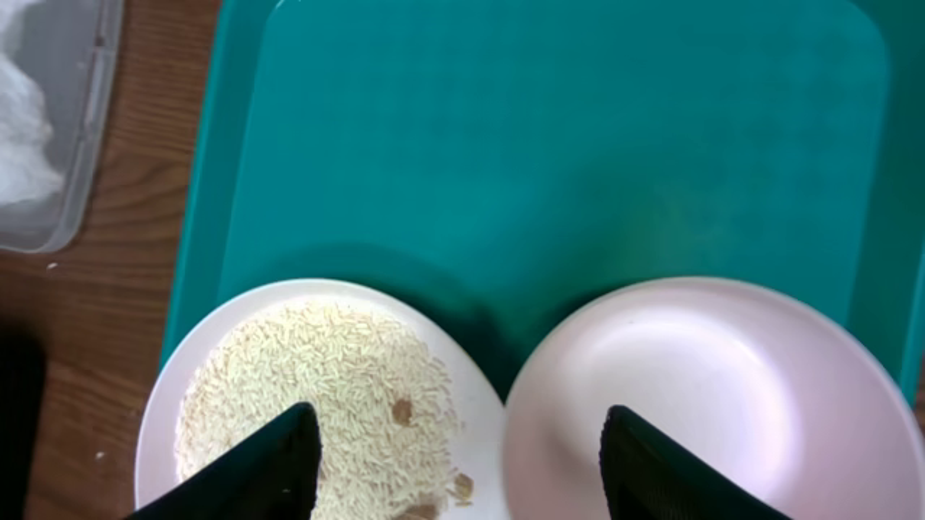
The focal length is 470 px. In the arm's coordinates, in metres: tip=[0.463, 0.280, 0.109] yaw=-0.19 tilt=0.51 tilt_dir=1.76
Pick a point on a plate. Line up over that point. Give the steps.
Plate: pixel (460, 379)
Spot straight below the gripper: (510, 348)
Gap right in the picture: about -0.018 m
Gap up in the picture: about -0.011 m
Picture right, in the arm's axes = (cos(yaw), sin(yaw)) = (cos(-0.19), sin(-0.19)) = (0.982, -0.189)
Picture up, in the arm's axes = (-sin(yaw), cos(yaw)) = (0.189, 0.982)
Move = gap right * picture right + gap up * picture up = -0.018 * (0.982, -0.189) + (-0.011) * (0.189, 0.982) = (-0.020, -0.007) m
New position = tip + move = (0.463, 0.280) + (-0.020, -0.007) = (0.443, 0.273) m
Distance to move = sqrt((-0.020)^2 + (-0.007)^2) = 0.021 m
Already lined up (within 0.02 m)? 0.021 >= 0.02, so no
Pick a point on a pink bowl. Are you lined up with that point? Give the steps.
Pink bowl: pixel (708, 377)
Spot straight below the gripper: (510, 348)
Gap right in the picture: about 0.077 m
Gap up in the picture: about -0.008 m
Picture right, in the arm's axes = (cos(yaw), sin(yaw)) = (cos(-0.19), sin(-0.19)) = (0.982, -0.189)
Picture up, in the arm's axes = (-sin(yaw), cos(yaw)) = (0.189, 0.982)
Move = gap right * picture right + gap up * picture up = 0.077 * (0.982, -0.189) + (-0.008) * (0.189, 0.982) = (0.074, -0.022) m
New position = tip + move = (0.463, 0.280) + (0.074, -0.022) = (0.537, 0.258) m
Distance to move = sqrt(0.074^2 + (-0.022)^2) = 0.077 m
Lined up (within 0.02 m)? 0.077 >= 0.02, so no
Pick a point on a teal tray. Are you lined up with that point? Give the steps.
Teal tray: pixel (549, 145)
Spot straight below the gripper: (510, 348)
Gap right in the picture: about 0.017 m
Gap up in the picture: about 0.088 m
Picture right, in the arm's axes = (cos(yaw), sin(yaw)) = (cos(-0.19), sin(-0.19)) = (0.982, -0.189)
Picture up, in the arm's axes = (-sin(yaw), cos(yaw)) = (0.189, 0.982)
Move = gap right * picture right + gap up * picture up = 0.017 * (0.982, -0.189) + 0.088 * (0.189, 0.982) = (0.033, 0.083) m
New position = tip + move = (0.463, 0.280) + (0.033, 0.083) = (0.496, 0.363) m
Distance to move = sqrt(0.033^2 + 0.083^2) = 0.089 m
Lined up (within 0.02 m)? 0.089 >= 0.02, so no
